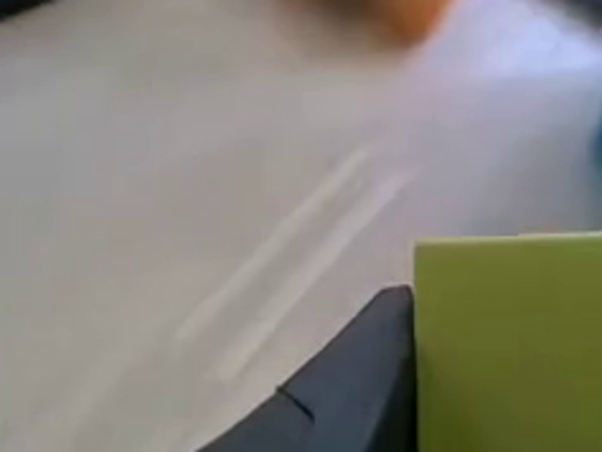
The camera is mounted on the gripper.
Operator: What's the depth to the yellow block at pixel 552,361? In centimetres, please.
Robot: 8.5 centimetres
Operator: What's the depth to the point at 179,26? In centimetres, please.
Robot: 45.9 centimetres
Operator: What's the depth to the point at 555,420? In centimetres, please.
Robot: 8.4 centimetres
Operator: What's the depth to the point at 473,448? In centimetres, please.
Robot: 8.6 centimetres
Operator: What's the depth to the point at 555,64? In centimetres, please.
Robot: 54.0 centimetres
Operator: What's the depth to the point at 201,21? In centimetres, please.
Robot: 46.5 centimetres
